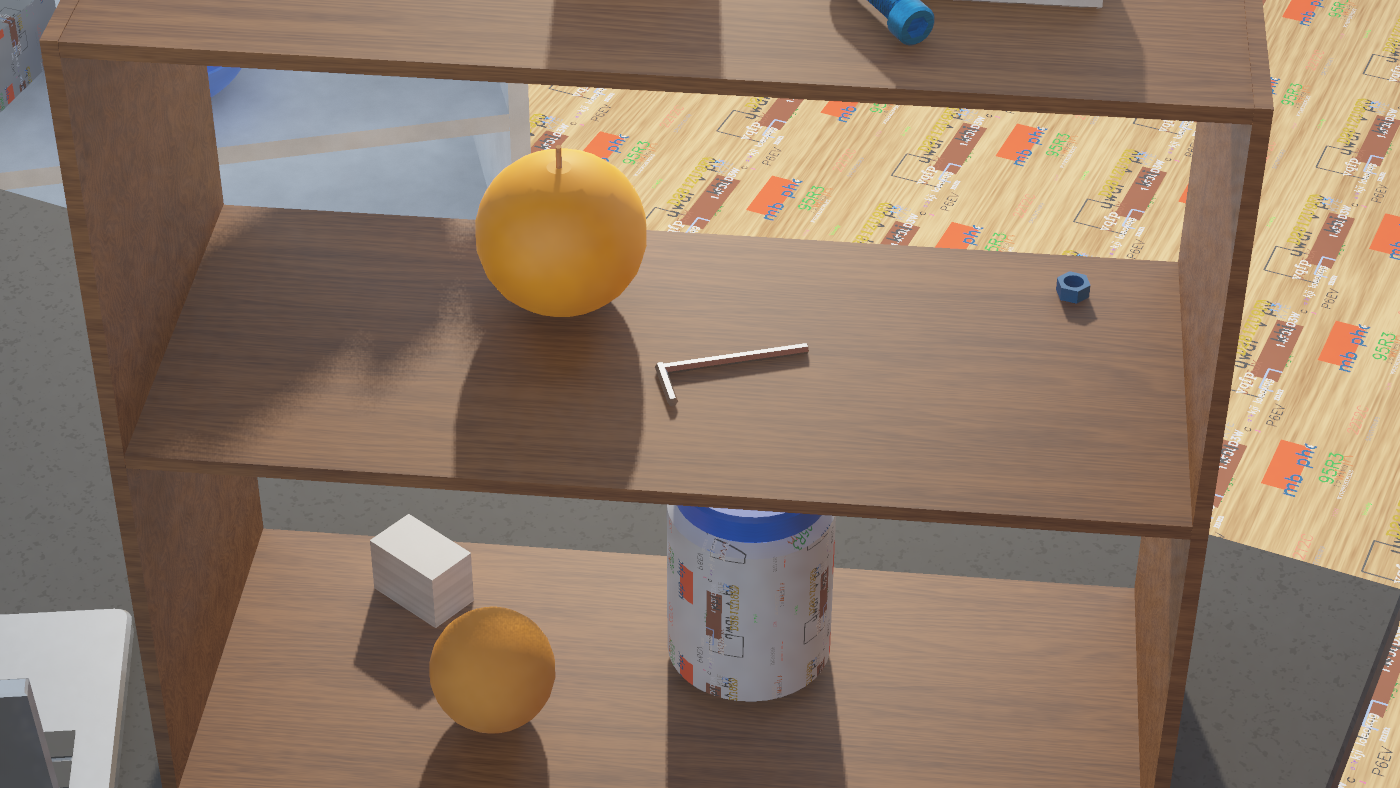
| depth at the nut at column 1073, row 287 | 1.2 meters |
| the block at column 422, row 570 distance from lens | 1.3 meters |
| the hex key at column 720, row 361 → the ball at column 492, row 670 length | 0.2 meters |
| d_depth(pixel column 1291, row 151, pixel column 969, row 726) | 1.9 meters |
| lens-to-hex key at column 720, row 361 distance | 1.2 meters |
